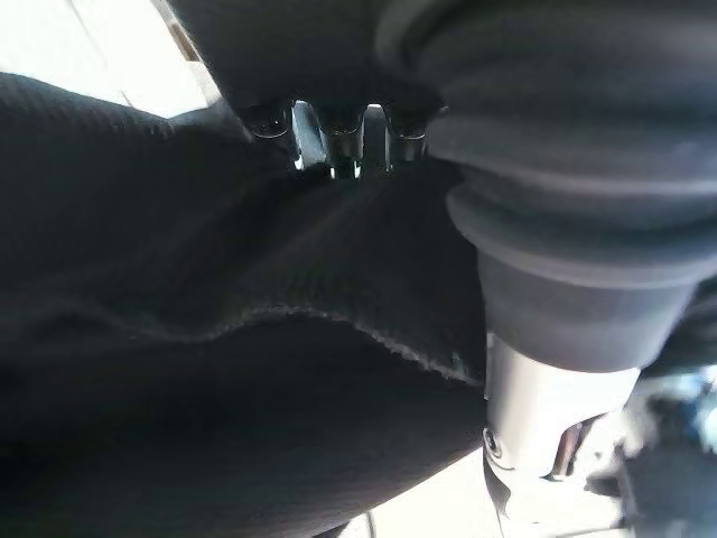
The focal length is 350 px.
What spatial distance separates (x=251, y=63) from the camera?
71 millimetres

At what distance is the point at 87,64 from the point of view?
69.5 centimetres

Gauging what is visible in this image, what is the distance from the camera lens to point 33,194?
0.305 ft

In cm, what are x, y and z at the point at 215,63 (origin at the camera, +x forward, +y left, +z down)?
(7.3, 3.1, -4.7)

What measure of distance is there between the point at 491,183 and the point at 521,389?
0.154 ft

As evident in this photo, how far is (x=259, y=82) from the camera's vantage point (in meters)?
0.08

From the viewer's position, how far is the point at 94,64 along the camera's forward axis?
0.72m

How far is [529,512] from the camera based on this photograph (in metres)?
0.10

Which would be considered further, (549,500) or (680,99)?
(549,500)

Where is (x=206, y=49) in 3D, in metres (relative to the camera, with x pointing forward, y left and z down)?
(0.070, 0.031, -0.048)

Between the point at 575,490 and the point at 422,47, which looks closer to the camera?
the point at 422,47

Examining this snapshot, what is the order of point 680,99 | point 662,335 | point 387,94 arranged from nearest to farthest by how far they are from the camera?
1. point 680,99
2. point 662,335
3. point 387,94

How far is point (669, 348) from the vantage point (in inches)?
5.25

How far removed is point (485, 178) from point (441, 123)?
1.2cm

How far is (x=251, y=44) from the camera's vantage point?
67mm

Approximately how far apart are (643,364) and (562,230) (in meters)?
0.04

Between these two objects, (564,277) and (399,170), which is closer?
(564,277)

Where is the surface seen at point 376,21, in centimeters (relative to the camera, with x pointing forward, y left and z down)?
(5.8, -0.2, -4.4)

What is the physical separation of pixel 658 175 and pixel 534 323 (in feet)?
0.10

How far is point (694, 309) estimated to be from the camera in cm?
12.2

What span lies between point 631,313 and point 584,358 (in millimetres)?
13

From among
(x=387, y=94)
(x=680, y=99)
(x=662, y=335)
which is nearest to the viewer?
(x=680, y=99)

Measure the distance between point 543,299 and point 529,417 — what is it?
35mm
